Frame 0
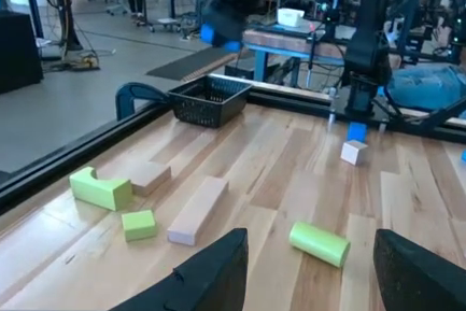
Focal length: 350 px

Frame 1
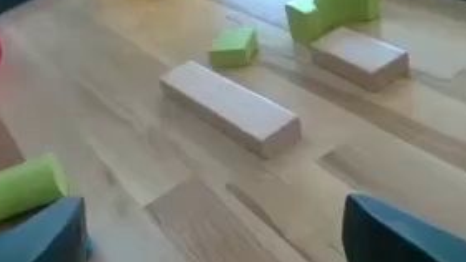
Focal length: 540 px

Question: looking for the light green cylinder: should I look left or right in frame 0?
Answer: right

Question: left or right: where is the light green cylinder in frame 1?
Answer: left

